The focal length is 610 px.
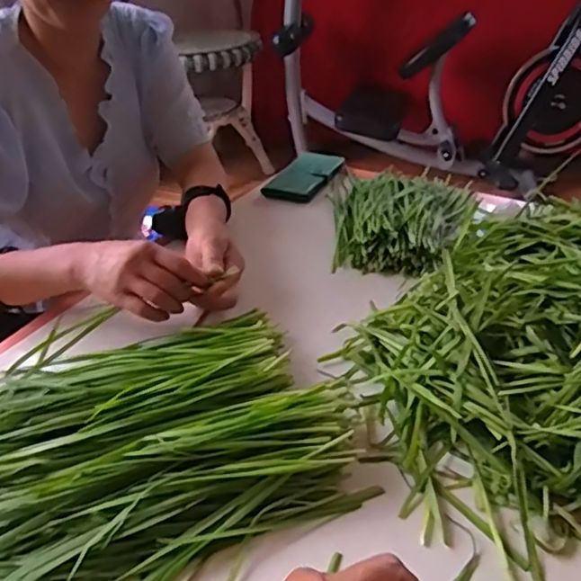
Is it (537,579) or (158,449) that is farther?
(158,449)

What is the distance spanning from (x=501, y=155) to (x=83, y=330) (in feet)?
7.63

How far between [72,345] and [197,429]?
0.20 meters

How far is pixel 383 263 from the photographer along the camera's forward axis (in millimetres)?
741

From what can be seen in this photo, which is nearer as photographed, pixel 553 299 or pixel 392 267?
pixel 553 299

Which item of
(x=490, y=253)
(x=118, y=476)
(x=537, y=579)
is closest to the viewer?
(x=537, y=579)

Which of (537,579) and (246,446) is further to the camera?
(246,446)

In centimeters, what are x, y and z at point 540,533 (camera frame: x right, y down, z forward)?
(18.0, 17.5, 44.3)

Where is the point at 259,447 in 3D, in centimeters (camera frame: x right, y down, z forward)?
(-2.4, 12.2, 47.8)

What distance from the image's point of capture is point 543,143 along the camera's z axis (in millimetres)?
2595

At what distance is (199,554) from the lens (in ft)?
1.43

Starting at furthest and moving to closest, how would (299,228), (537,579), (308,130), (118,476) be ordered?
(308,130)
(299,228)
(118,476)
(537,579)

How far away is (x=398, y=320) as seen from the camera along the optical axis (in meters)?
0.61

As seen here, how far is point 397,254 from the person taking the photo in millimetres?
736

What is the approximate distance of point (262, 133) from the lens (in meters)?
2.83

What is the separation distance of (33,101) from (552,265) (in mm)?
655

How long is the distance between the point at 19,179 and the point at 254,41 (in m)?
2.03

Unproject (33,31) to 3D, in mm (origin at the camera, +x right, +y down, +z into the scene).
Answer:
(-339, -341, 811)

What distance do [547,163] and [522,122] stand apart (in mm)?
257

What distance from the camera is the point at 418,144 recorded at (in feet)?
8.52

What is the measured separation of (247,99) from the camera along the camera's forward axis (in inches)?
107.33

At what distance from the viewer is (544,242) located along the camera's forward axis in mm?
583

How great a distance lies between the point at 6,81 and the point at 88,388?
45.7 cm
